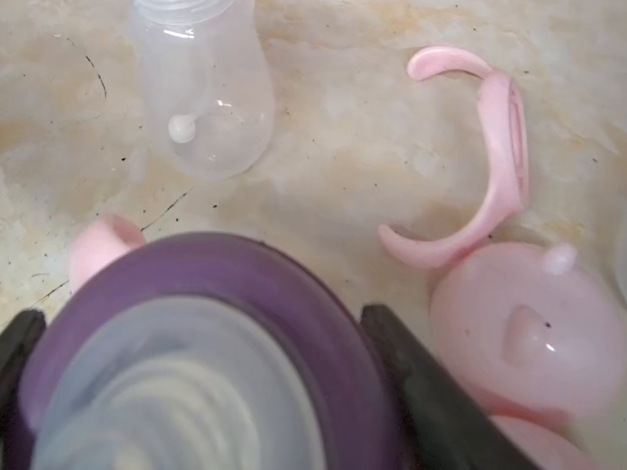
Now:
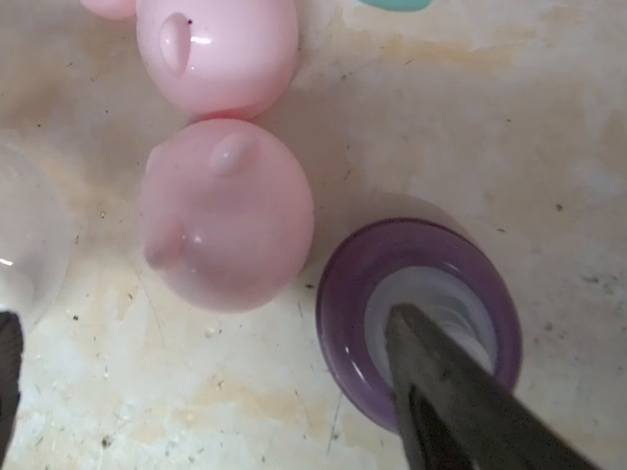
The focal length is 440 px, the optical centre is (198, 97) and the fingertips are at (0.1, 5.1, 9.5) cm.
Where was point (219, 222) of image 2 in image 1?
out of view
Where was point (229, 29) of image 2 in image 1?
[583, 349]
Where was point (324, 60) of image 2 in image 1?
out of view
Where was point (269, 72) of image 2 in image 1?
[608, 406]
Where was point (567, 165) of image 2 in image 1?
out of view
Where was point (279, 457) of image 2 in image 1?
out of view
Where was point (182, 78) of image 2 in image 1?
[518, 369]
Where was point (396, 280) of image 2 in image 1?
out of view
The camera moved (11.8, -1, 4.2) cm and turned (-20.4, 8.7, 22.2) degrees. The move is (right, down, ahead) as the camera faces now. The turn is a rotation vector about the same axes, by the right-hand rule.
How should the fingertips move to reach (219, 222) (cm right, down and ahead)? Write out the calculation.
Same point in image 1: out of view, so can't triangulate
Estimated depth: about 14.0 cm
Right of the camera: about 0.6 cm
Down from the camera: about 3.7 cm
From the fingertips = (right, down, depth) - fingertips = (0.6, 3.7, 14.0) - (0.1, 5.1, 9.5) = (0.5, -1.4, 4.5) cm
Between the fingers? no
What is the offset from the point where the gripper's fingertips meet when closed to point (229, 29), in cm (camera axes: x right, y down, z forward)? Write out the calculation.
Same point in image 1: (583, 349)
Lens distortion: small
With the camera's turn undone = (583, 349) rotated by (20.4, -8.7, -22.2) degrees = (485, 39)
Disparity in x = 485 - 229 = 256 px
Pixels from centre = 485 - 198 = 287 px
Depth = (focal length * move right - pixels from centre * move ahead) / disparity = (440 * 11.8 - 287 * 4.2) / 256 = (5192 - 1205.4) / 256 = 3986.6 / 256 = 15.6 cm
Right of the camera: about 1.1 cm
Down from the camera: about -2.2 cm
From the fingertips = (right, down, depth) - fingertips = (1.1, -2.2, 15.6) - (0.1, 5.1, 9.5) = (1.0, -7.3, 6.1) cm
Between the fingers? no
